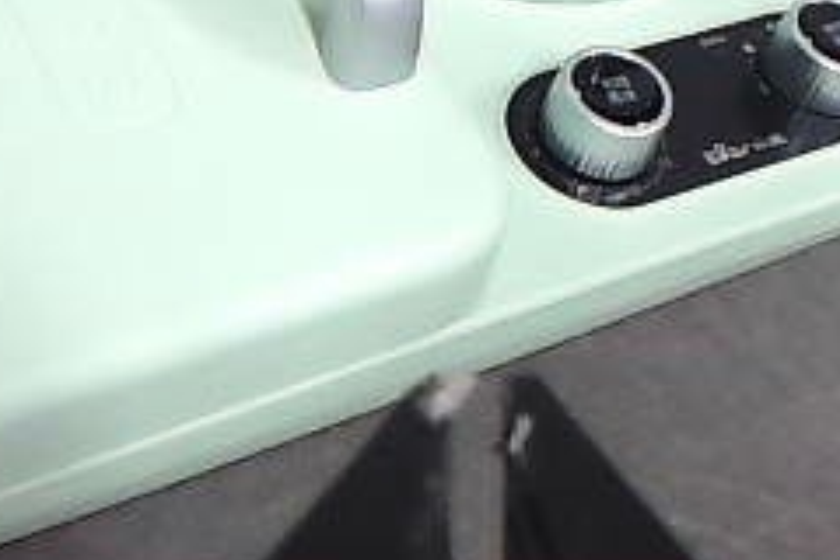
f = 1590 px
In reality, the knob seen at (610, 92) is 3.4 centimeters wide.
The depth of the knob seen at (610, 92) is 43.0 centimeters.
